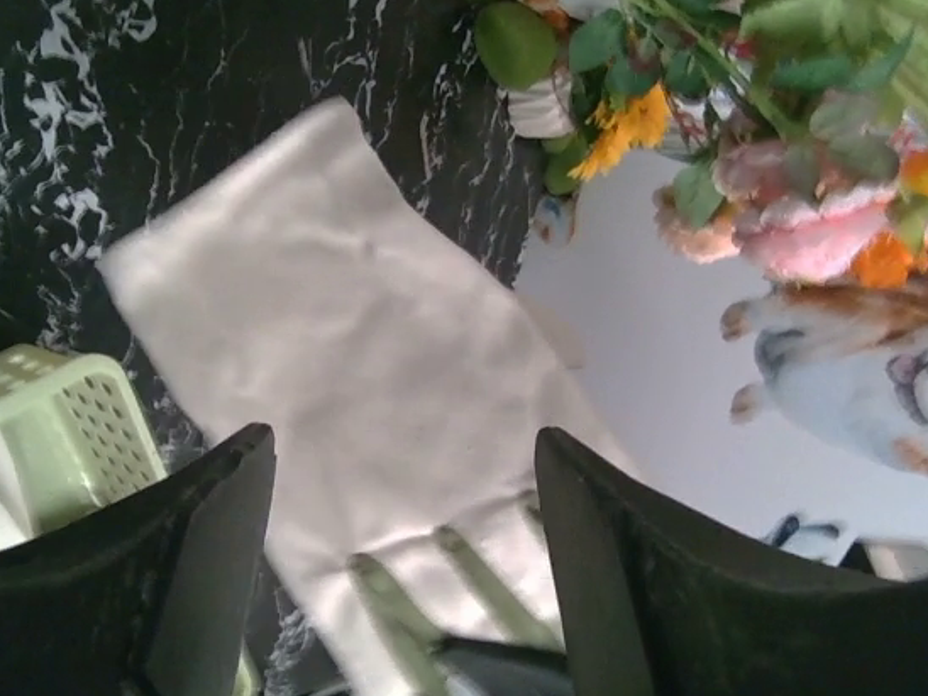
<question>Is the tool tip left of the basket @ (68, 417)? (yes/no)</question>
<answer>no</answer>
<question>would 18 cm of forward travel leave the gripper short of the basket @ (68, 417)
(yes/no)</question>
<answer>no</answer>
